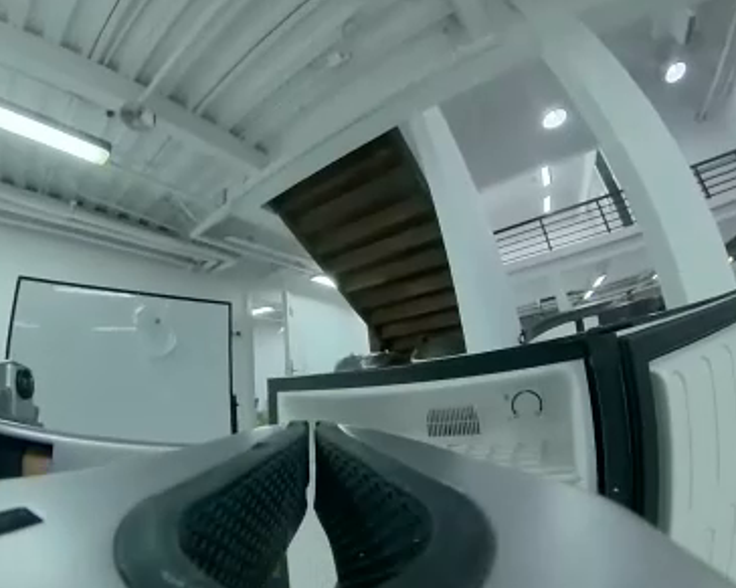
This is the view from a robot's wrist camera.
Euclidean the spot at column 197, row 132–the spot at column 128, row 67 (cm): 57
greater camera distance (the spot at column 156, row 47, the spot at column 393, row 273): spot at column 393, row 273
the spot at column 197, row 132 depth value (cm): 154
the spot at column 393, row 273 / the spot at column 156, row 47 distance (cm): 241
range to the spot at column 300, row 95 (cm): 166
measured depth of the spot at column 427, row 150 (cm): 167
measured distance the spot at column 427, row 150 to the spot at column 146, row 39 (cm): 167
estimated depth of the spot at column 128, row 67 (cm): 108
